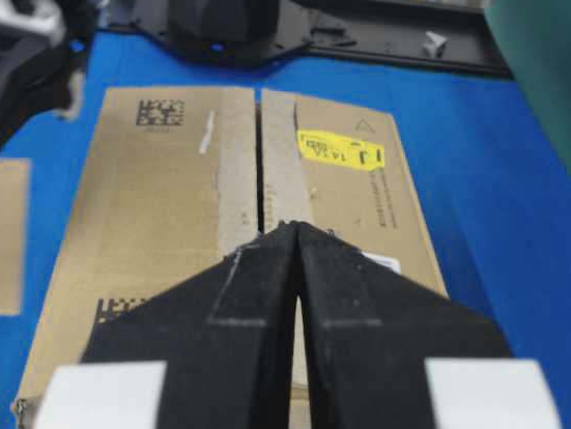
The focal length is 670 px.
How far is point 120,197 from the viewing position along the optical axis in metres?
0.39

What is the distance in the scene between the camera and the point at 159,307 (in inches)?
4.14

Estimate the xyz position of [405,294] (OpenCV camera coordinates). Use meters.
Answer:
(0.020, 0.013, 0.109)

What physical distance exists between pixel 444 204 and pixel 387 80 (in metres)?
0.23

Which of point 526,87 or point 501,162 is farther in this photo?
point 526,87

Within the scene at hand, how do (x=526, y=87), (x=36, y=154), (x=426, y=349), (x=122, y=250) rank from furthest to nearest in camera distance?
(x=526, y=87)
(x=36, y=154)
(x=122, y=250)
(x=426, y=349)

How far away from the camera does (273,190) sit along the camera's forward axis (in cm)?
40.5

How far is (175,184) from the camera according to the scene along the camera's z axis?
0.40m

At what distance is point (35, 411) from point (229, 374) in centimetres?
23.9

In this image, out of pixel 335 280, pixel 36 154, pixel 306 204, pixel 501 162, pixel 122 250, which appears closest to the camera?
pixel 335 280

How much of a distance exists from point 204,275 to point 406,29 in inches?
32.92

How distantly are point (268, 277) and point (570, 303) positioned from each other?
48.6 centimetres

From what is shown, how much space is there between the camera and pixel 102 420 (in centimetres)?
7.9

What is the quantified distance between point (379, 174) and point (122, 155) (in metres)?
0.17

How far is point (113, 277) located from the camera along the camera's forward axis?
1.121 ft

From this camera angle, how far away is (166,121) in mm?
448

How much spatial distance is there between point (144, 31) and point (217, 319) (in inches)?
27.84

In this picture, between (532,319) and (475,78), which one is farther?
(475,78)

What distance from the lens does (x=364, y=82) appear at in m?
0.77

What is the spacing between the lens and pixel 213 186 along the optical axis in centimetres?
40.3

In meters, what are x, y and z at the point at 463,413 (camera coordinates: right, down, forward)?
(0.021, 0.023, 0.079)

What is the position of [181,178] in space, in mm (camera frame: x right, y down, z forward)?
(-62, -22, 407)
